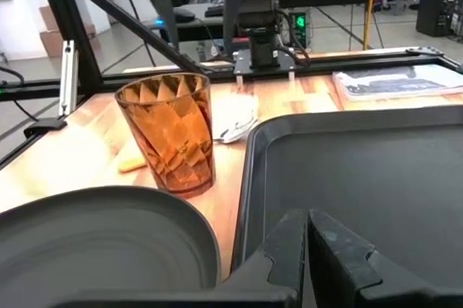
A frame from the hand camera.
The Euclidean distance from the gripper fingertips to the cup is 229 millimeters.
